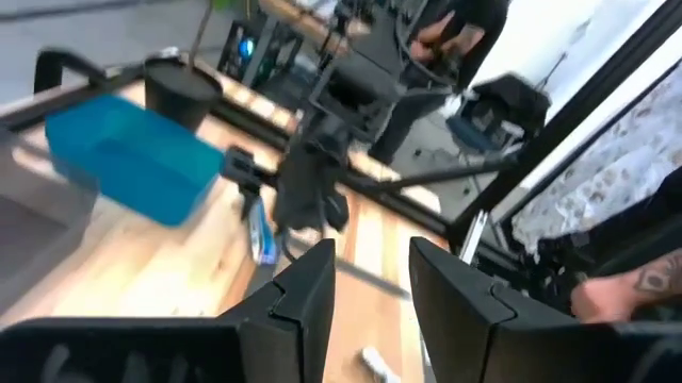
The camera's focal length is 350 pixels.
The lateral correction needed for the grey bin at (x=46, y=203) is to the left.
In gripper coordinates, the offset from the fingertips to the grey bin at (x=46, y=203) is 13.5 inches to the left, 3.3 inches down and 10.1 inches forward.
